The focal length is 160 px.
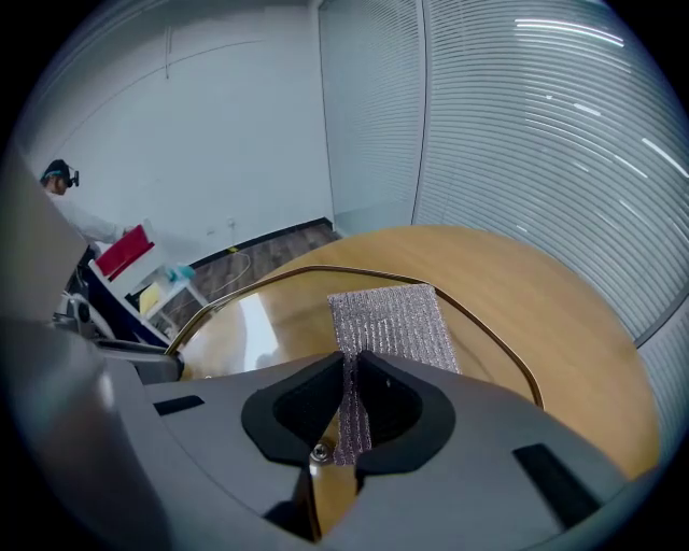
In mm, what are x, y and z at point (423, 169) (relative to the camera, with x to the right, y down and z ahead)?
(316, -470, 621)

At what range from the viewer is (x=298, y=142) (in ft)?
3.987

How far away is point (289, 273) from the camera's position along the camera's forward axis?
0.835ft

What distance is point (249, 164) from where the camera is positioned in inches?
46.86

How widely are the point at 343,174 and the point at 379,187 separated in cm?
48.5

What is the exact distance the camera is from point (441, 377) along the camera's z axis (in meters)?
0.066

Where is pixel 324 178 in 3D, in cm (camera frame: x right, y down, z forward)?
(-29.3, -98.8, 151.2)

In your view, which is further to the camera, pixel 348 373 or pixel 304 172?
pixel 304 172

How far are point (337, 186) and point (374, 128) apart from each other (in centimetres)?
71.7

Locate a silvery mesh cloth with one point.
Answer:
[393,322]

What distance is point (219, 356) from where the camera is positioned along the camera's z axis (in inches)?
5.84

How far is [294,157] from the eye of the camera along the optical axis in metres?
1.298

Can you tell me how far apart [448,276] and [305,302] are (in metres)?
0.224

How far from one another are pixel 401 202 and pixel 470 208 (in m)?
0.387

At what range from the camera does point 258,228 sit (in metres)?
1.628

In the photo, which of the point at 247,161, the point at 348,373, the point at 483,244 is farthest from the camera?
the point at 247,161

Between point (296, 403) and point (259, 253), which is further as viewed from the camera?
point (259, 253)

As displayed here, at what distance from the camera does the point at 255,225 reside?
1588 mm
